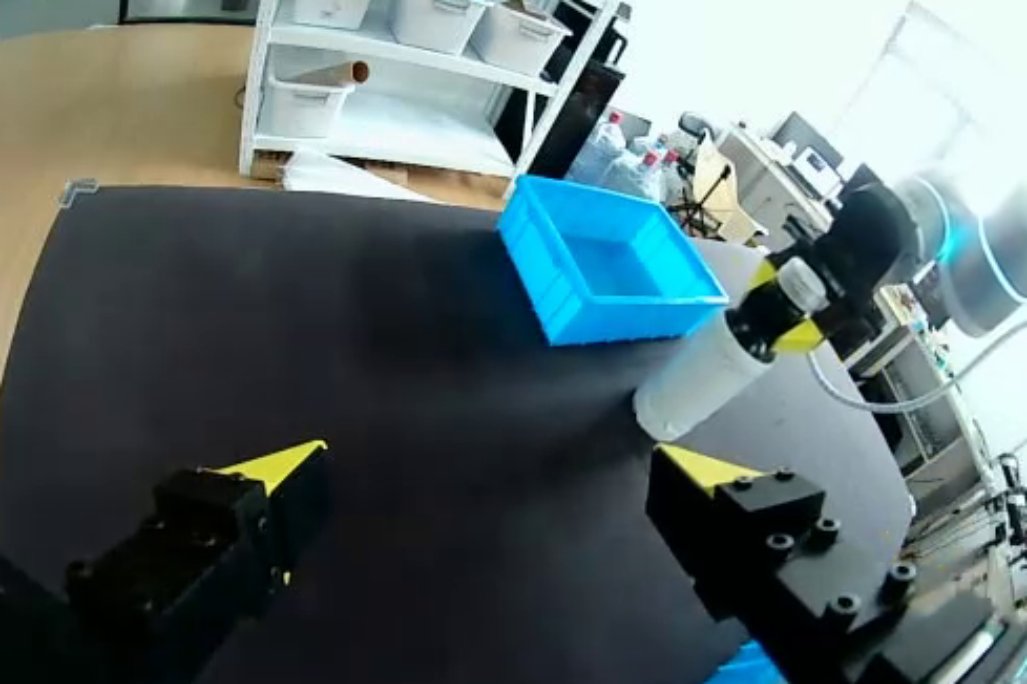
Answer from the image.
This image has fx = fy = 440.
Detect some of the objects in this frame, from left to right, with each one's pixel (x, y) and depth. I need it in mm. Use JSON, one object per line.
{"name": "white storage bin", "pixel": [288, 110], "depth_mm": 1280}
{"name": "cardboard tube", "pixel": [351, 72], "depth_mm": 1270}
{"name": "white metal shelf", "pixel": [370, 124], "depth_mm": 1560}
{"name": "white metal shelf", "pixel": [374, 40], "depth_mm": 1161}
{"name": "white storage bin", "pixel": [507, 36], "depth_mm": 1311}
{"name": "blue plastic object", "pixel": [593, 263], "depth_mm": 520}
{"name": "computer monitor", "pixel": [797, 131], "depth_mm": 2292}

